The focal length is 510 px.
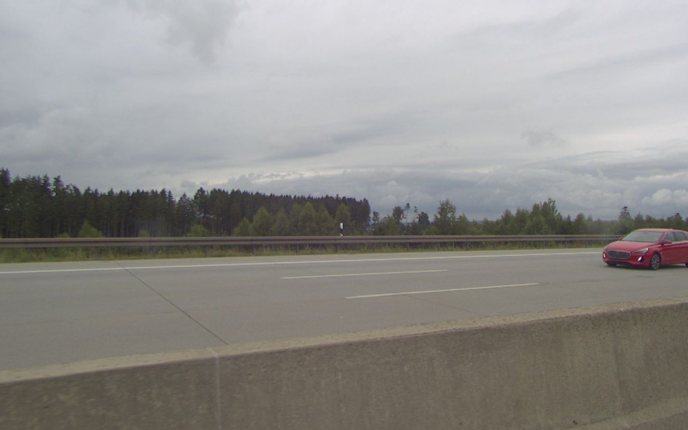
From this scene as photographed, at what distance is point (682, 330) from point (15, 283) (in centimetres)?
1266

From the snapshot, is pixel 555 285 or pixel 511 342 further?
pixel 555 285

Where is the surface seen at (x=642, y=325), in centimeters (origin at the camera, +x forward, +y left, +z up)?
(343, -199, -71)

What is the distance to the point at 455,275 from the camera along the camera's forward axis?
48.1 feet

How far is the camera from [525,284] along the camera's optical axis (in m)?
13.3

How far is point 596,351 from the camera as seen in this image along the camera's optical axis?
3.21m

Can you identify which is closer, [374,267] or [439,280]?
[439,280]

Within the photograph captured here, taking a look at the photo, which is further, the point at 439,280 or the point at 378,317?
the point at 439,280

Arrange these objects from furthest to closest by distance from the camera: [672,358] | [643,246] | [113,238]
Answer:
[643,246]
[113,238]
[672,358]

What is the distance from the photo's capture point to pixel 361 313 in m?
9.09

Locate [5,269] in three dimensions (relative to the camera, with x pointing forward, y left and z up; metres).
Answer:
(14.11, 9.34, -1.43)

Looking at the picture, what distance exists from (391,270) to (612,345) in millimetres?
12411

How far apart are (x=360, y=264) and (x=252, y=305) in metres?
8.09

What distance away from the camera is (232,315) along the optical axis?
8724 mm

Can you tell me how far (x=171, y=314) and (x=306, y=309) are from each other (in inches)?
91.6

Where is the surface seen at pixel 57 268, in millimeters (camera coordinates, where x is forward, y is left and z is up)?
(14392, 8048, -1443)

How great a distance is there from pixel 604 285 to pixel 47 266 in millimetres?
15400

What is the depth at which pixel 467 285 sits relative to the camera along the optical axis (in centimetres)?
1277

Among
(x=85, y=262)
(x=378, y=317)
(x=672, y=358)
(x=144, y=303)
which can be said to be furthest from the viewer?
(x=85, y=262)

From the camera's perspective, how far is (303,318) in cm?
864

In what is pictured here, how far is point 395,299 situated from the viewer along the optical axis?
35.0 ft

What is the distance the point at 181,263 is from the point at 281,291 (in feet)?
20.2

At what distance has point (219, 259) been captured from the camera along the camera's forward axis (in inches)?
699
